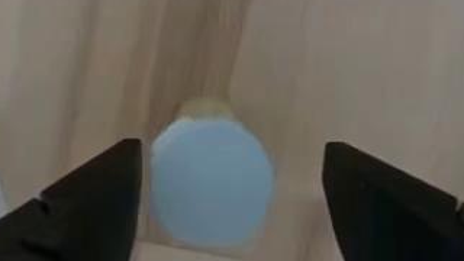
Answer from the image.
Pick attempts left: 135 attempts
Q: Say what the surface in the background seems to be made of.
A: Wood, or a wood-look material
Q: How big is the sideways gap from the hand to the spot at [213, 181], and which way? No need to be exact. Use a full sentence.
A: With respect to the gripper tips, the lateral displacement of the spot at [213, 181] is 7 millimetres left.
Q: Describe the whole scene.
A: A blurry close-up looks onto a light surface with a wood-like grain. A pale bluish, round object sits between two dark gripper fingers, with a small yellowish part showing at its upper edge.
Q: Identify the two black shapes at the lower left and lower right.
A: Gripper fingers
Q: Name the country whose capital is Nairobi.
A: Kenya
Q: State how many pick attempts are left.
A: 135 attempts
